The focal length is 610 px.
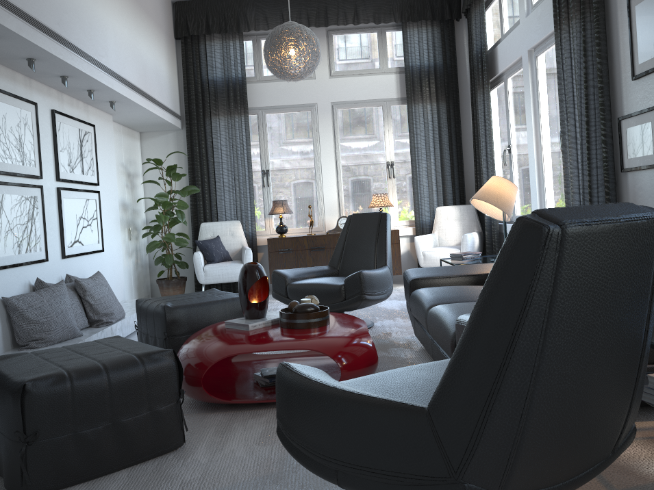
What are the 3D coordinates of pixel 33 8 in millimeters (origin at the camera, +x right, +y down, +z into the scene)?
(-1637, -1318, 3341)

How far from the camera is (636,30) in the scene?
327 centimetres

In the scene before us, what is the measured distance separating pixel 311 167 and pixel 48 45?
12.1ft

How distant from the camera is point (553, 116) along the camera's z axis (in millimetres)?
4737

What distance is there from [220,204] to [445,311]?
175 inches

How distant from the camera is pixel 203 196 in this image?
676 cm

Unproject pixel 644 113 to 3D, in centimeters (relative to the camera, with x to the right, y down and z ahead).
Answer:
(173, -72, 327)

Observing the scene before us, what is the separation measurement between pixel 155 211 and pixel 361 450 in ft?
19.6

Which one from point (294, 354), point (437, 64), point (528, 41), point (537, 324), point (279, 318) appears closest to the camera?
point (537, 324)

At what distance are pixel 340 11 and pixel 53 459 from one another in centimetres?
575

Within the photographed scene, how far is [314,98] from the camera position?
681 centimetres

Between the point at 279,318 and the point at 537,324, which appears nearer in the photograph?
the point at 537,324

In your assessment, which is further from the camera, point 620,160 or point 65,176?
point 65,176

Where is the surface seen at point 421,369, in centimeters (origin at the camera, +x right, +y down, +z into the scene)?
(27, 36, 177)

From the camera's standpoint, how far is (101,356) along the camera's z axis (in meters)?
2.21

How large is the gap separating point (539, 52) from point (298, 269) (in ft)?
8.61

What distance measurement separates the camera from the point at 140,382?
216 centimetres

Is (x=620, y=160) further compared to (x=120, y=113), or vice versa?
(x=120, y=113)

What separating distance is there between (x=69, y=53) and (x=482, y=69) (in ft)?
13.0

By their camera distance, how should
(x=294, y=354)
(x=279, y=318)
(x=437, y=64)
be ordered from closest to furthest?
(x=279, y=318) → (x=294, y=354) → (x=437, y=64)

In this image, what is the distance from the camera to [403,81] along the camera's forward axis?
6.80m

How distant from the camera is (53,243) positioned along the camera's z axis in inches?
170

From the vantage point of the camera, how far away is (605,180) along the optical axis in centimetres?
366
